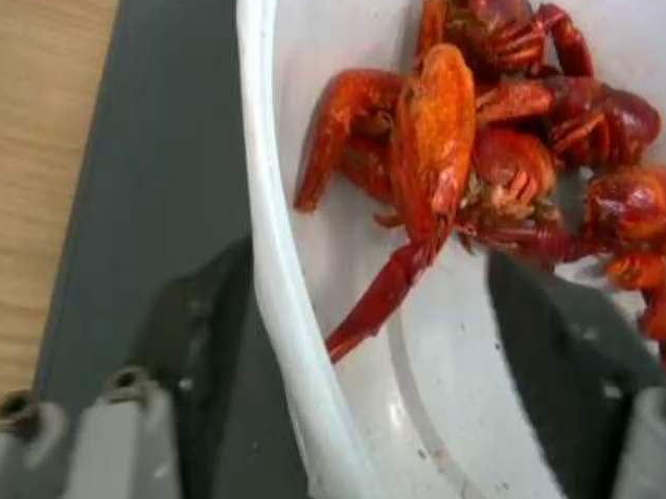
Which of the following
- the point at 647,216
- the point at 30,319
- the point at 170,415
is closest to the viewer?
the point at 170,415

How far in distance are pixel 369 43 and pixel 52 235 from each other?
0.400ft

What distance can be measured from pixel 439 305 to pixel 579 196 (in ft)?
0.236

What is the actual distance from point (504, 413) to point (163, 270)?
0.124 m

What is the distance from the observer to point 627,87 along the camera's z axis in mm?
206

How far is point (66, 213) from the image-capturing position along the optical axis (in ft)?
0.552

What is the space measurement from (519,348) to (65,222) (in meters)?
0.143

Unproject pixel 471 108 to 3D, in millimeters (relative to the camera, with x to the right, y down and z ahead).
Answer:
(49, -37, 180)

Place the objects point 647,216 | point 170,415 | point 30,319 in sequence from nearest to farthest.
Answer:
point 170,415
point 30,319
point 647,216

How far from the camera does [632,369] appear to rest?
0.084 metres

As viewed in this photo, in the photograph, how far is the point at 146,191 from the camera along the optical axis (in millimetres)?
177

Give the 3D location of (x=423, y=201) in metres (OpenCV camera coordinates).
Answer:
(0.030, -0.012, 0.169)

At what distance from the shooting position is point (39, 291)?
0.516 feet

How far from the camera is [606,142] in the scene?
0.662ft

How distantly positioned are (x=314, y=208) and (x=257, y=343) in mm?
43

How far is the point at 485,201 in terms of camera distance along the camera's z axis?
0.188m

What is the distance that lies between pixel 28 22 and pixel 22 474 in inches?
6.58

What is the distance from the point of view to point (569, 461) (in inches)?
3.66

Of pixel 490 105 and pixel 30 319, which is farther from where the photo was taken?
pixel 490 105

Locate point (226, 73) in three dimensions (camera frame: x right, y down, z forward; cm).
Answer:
(-4.3, -5.3, 20.7)

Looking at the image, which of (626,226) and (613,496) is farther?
(626,226)

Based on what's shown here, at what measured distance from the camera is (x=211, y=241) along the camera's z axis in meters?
0.176
